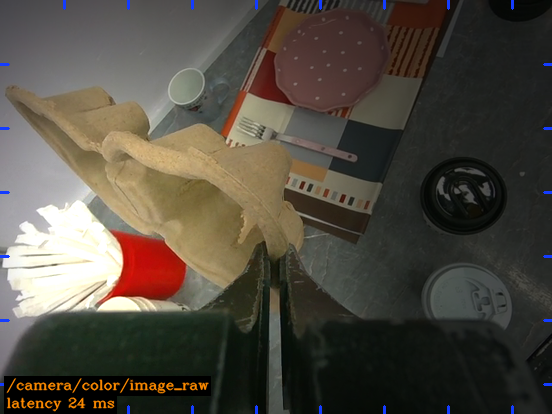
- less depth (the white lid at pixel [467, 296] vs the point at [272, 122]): the white lid at pixel [467, 296]
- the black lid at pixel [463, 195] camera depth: 14.5 inches
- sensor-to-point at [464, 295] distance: 14.6 inches
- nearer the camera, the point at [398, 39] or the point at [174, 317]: the point at [174, 317]
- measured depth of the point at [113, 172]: 6.2 inches
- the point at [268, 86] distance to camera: 24.1 inches
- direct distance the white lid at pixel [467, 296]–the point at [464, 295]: 0.1 inches
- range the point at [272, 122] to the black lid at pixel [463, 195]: 13.6 inches
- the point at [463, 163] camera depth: 14.8 inches
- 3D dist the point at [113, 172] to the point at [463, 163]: 14.2 inches
